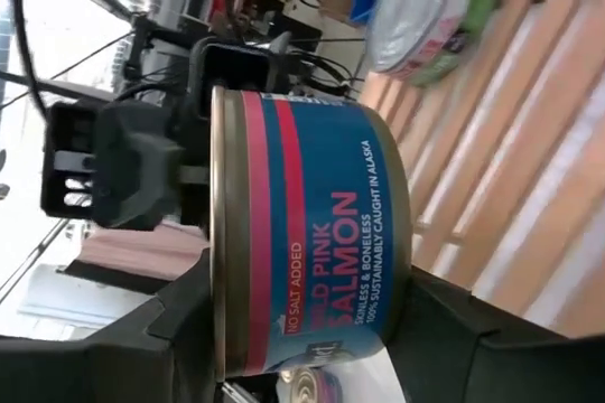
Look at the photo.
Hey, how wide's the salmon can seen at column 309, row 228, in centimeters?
4.5 cm

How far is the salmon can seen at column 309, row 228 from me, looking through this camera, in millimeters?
76 mm

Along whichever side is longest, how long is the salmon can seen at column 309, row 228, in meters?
0.068 m

